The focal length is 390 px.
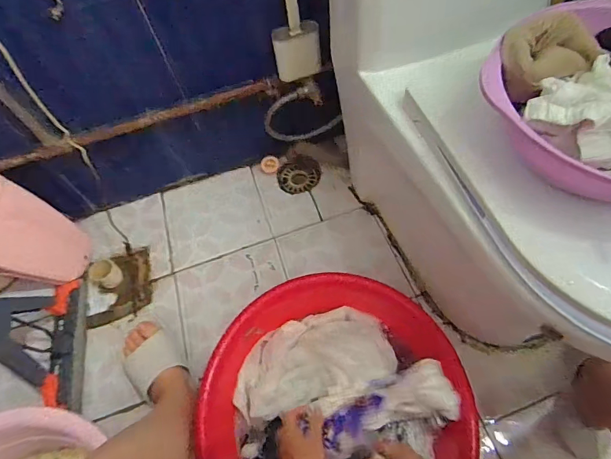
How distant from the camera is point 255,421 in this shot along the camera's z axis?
71.0 centimetres

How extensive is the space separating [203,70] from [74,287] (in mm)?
556

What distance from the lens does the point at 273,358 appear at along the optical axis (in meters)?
0.74

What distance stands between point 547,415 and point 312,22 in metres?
0.82

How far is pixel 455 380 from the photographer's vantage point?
26.03 inches

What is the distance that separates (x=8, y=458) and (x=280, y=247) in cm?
58.9

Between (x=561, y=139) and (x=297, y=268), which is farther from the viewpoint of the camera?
(x=297, y=268)

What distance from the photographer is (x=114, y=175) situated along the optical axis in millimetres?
933

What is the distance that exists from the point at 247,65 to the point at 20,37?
1.323 feet

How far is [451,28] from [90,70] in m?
0.65

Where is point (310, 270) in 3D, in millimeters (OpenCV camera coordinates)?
(10, 87, 891)

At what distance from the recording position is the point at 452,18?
2.054 ft

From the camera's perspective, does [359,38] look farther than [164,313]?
No

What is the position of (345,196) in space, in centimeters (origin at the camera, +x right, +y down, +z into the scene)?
(9.9, -8.7, 97.3)

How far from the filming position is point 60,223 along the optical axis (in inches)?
34.61

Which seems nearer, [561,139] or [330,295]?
[561,139]

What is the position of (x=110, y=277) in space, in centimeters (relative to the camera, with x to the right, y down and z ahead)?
(-42.7, 10.1, 88.1)

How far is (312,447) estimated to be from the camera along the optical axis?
0.59 m

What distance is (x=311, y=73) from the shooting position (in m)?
0.81

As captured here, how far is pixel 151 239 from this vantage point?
3.232ft

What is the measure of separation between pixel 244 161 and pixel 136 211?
0.30 meters

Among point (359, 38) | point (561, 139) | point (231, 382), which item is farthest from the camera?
point (231, 382)

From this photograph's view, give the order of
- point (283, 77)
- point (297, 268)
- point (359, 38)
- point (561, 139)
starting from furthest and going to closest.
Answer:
1. point (297, 268)
2. point (283, 77)
3. point (359, 38)
4. point (561, 139)
